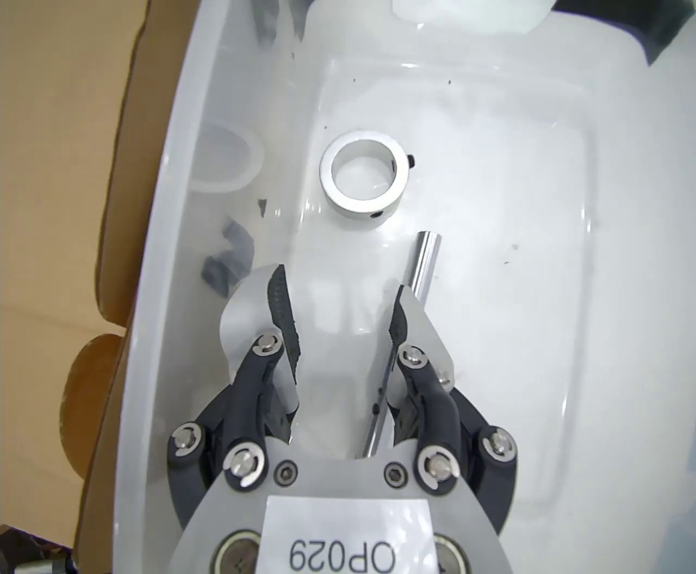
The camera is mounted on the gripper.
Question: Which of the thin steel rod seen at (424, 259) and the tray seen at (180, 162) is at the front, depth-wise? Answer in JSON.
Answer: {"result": "tray"}

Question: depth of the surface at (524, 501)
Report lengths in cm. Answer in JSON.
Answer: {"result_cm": 14.0}

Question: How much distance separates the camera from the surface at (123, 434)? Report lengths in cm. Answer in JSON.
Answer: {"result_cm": 6.5}

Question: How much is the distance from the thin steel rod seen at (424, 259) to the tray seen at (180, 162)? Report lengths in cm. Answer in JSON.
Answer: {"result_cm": 12.5}

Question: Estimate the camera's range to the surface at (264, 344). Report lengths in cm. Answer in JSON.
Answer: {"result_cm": 9.3}

